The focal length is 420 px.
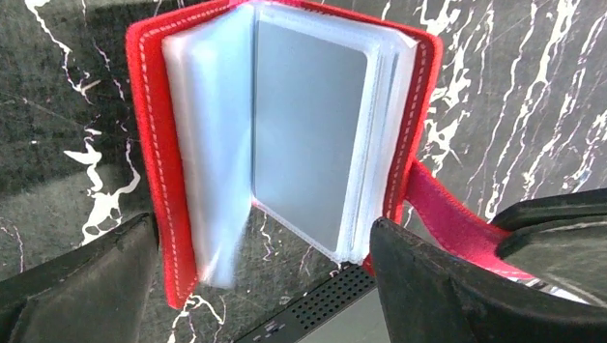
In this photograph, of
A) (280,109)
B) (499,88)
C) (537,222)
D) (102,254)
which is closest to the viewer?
(102,254)

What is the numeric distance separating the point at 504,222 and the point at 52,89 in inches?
6.04

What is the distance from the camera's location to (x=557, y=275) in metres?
0.125

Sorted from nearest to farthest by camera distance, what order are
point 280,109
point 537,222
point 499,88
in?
point 537,222 < point 280,109 < point 499,88

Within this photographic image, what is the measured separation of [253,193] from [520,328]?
12.4 centimetres

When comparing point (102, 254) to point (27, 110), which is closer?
point (102, 254)

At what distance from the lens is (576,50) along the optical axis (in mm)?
339

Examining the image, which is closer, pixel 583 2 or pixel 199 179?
pixel 199 179

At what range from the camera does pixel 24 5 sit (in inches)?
4.86

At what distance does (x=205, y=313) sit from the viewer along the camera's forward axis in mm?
240

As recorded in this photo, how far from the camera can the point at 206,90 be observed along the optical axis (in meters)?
0.117

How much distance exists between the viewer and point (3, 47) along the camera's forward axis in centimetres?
12.5

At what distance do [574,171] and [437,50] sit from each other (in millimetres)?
420

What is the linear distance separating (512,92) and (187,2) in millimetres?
254

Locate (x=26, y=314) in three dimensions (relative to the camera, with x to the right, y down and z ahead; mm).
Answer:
(-47, 24, 67)

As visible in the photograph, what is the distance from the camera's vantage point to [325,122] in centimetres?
14.1

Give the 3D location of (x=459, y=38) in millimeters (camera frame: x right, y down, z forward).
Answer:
(91, -78, 252)

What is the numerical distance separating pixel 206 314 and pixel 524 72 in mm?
274

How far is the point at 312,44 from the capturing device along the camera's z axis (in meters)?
0.131

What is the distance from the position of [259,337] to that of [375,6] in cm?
20.9

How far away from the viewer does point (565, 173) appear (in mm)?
455

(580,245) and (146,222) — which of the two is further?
(146,222)

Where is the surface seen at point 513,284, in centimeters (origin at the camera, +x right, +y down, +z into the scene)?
(4.4, 2.4, 9.2)
